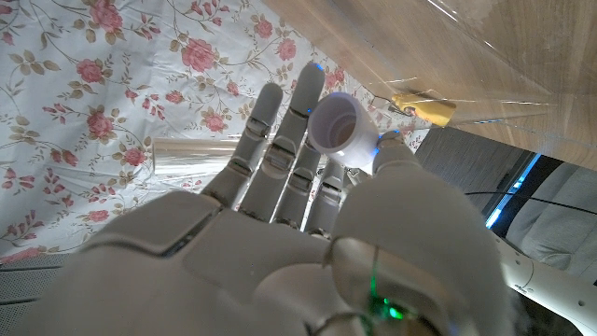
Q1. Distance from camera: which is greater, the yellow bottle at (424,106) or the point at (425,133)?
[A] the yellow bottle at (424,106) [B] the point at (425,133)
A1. B

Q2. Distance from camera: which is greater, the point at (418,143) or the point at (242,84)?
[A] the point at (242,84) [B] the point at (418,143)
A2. B

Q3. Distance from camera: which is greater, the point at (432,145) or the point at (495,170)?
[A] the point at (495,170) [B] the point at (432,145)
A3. B

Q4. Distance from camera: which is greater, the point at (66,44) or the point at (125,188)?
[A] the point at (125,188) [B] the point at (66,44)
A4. A

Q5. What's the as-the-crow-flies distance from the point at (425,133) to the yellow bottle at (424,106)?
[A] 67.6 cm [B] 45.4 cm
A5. A

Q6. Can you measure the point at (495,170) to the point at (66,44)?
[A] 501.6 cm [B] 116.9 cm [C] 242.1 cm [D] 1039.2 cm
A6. C

